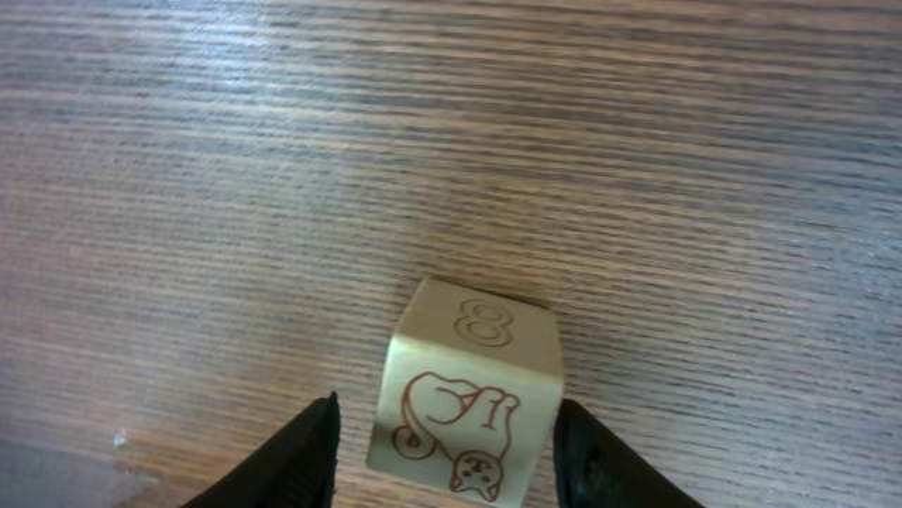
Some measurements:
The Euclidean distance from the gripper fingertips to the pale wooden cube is 2.1 cm.
